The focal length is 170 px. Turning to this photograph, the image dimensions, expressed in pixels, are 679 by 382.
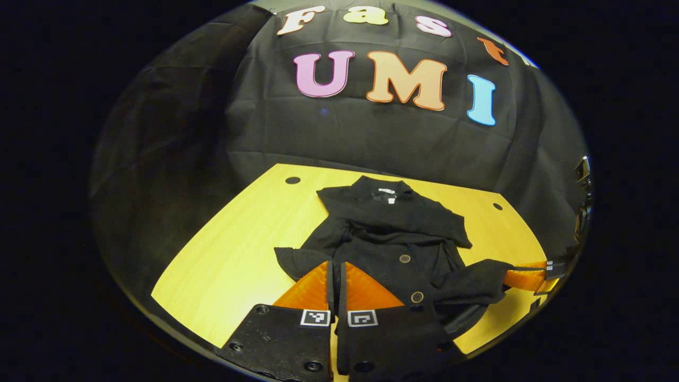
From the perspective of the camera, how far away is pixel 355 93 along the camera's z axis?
1.978 feet

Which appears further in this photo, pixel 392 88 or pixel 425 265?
pixel 392 88

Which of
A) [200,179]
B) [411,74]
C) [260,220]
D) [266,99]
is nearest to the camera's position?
[260,220]

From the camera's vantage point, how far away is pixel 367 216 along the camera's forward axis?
0.317m

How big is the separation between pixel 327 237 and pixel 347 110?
62.3 centimetres

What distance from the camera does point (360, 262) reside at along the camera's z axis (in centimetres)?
26.5

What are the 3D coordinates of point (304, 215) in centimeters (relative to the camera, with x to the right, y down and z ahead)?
(-8.2, 5.9, 38.4)

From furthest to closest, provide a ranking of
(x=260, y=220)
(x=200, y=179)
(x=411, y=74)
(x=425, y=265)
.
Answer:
(x=200, y=179), (x=411, y=74), (x=260, y=220), (x=425, y=265)

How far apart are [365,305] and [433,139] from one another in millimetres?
740

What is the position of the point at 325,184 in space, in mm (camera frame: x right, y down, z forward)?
(-44, -31, 528)

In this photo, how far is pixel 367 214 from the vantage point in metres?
0.323

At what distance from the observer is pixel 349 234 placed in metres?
0.311

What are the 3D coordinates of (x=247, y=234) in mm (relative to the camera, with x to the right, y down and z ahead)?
(-198, 101, 314)

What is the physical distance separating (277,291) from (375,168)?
684 mm

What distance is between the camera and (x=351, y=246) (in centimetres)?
29.6

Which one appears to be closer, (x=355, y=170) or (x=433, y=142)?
(x=433, y=142)

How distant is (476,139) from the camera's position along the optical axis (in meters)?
0.511

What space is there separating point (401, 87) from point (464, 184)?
565 mm

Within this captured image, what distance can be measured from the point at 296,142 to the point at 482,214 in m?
0.859

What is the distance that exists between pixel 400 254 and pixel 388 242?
0.037m

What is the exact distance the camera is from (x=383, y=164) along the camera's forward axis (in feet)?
2.429

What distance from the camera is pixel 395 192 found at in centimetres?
45.7

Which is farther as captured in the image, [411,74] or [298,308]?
[411,74]
